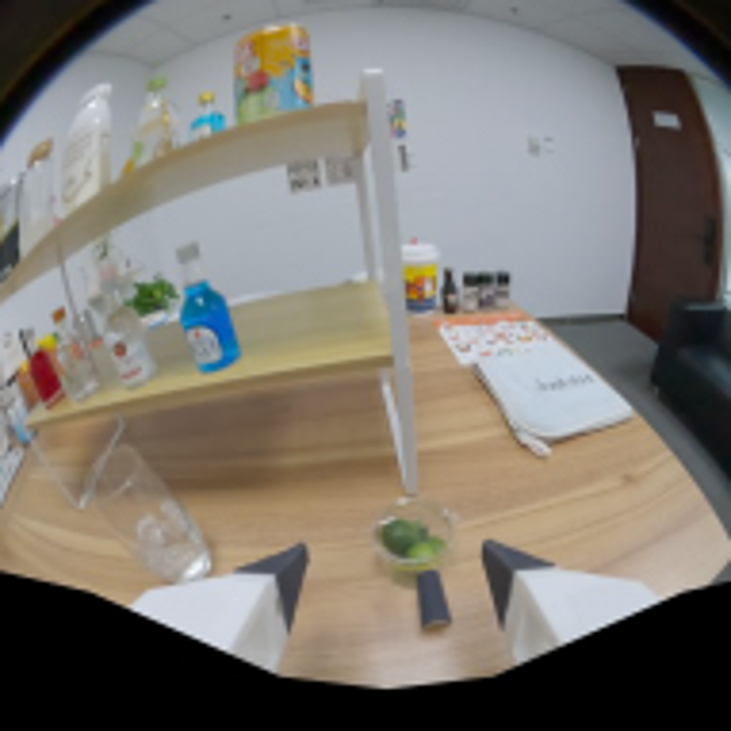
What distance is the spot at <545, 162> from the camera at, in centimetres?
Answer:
about 169.7 cm
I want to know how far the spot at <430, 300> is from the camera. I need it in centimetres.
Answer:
about 66.9 cm
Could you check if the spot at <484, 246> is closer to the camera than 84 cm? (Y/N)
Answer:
N
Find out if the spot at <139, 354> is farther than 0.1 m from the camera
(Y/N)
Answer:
Y
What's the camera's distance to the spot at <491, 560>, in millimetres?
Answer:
about 108 mm
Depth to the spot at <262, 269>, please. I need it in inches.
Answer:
about 77.7 in
